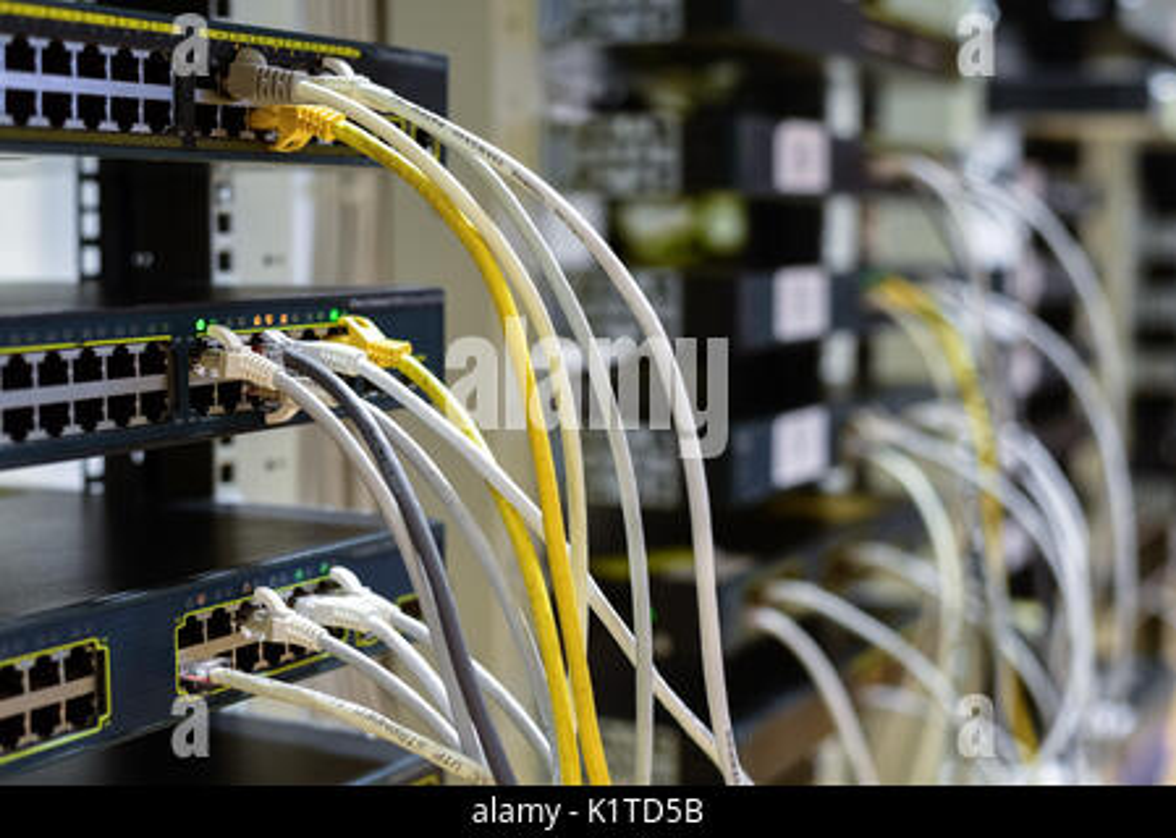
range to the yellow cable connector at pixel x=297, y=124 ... 30.2in
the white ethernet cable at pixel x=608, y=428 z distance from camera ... 29.4in
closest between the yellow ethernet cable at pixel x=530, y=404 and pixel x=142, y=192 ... the yellow ethernet cable at pixel x=530, y=404
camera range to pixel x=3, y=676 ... 27.7in
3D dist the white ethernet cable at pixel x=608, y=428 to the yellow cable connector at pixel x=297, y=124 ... 5.3in
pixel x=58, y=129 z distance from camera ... 27.8in
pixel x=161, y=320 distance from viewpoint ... 29.1in
